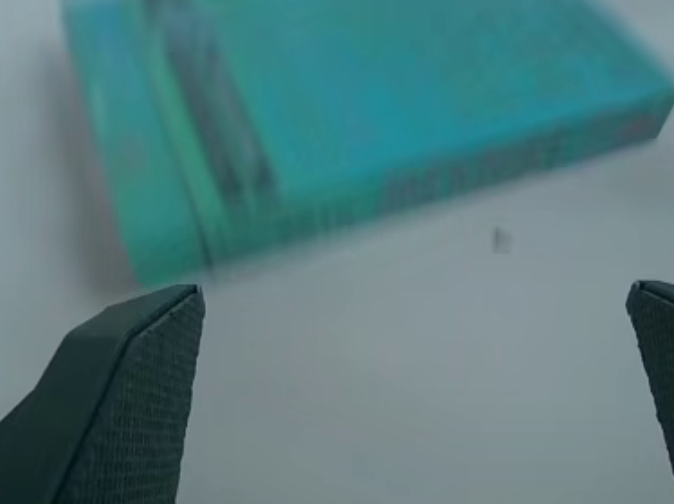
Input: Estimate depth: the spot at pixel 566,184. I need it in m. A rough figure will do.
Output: 0.31
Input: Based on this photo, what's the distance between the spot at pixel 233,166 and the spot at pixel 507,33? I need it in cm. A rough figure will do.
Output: 14
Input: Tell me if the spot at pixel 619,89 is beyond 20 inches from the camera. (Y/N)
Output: N.
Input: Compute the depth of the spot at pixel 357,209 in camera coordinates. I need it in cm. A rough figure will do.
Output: 29
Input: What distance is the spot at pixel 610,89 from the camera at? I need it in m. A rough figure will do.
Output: 0.30
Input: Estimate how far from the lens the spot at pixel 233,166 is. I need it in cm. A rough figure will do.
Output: 29
